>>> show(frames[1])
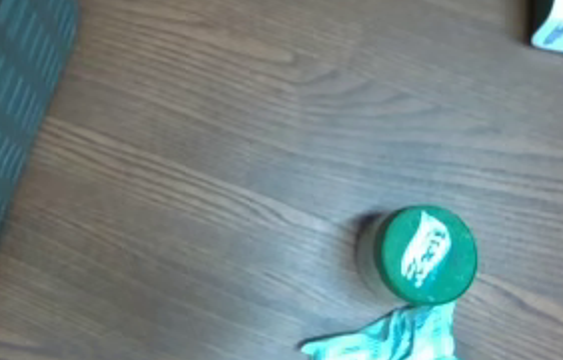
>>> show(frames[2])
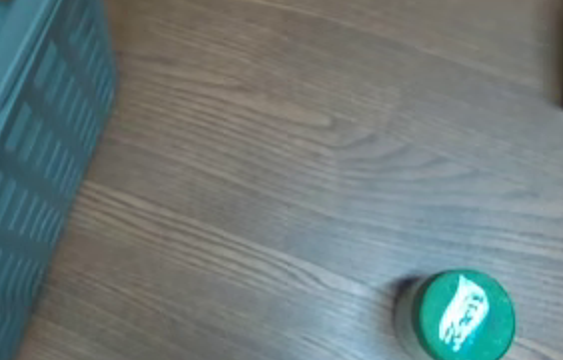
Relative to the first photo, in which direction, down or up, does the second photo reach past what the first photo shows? up
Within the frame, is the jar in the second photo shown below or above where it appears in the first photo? below
